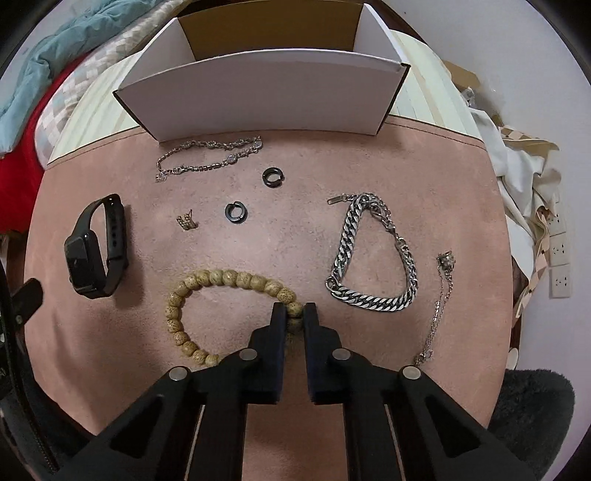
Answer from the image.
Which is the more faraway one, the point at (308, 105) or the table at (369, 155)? The table at (369, 155) is more distant.
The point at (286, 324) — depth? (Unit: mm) It's roughly 110 millimeters from the lens.
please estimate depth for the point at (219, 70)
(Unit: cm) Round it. I'd estimate 9 centimeters.
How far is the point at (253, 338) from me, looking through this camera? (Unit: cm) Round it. It's 9 centimeters away.
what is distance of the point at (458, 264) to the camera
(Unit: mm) Depth: 134 millimeters.
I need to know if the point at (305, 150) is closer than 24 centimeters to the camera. Yep.
